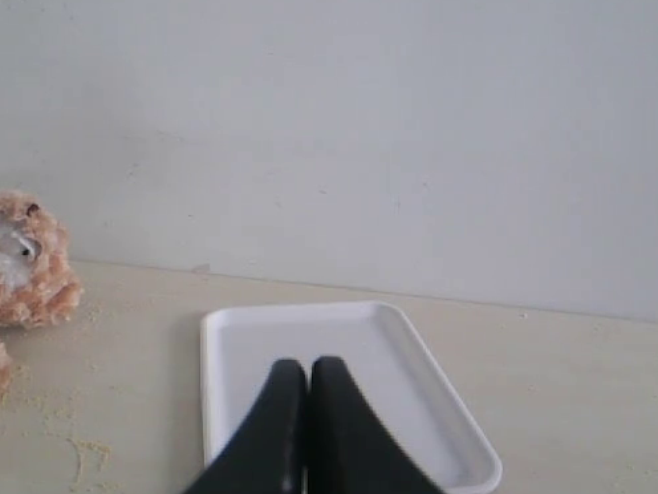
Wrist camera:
[INFO] point (21,223) distance to camera (millimetres): 572
[INFO] the tray at (390,383) depth estimate (millimetres): 551
[INFO] point (238,213) z distance from camera (millimetres): 690
